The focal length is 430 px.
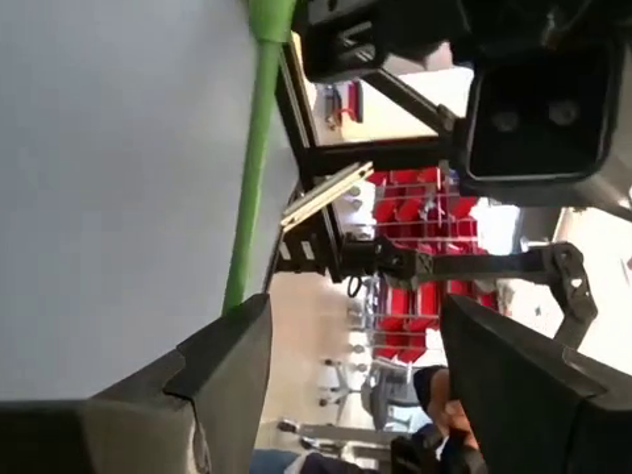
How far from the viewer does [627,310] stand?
312.0 cm

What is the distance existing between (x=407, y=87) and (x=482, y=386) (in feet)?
1.558

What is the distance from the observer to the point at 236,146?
41.5 cm

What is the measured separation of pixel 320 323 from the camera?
3.773 meters

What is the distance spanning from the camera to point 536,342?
0.248ft

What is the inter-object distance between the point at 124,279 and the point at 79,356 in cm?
5.2

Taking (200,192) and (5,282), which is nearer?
(5,282)

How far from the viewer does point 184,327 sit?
31.7cm

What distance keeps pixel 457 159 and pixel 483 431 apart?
0.102 meters

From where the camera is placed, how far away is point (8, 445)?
0.036m

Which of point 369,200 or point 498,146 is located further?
point 369,200

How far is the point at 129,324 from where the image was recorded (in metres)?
0.259

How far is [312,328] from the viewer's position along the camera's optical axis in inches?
139.90

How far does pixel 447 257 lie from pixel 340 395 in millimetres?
3546

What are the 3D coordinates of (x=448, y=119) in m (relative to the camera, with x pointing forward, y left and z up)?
(0.524, -0.162, 0.145)

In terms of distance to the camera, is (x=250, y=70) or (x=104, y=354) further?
(x=250, y=70)

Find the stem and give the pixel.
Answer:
[253, 171]

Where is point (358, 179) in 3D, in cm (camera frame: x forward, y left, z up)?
(59.0, -5.9, 7.9)
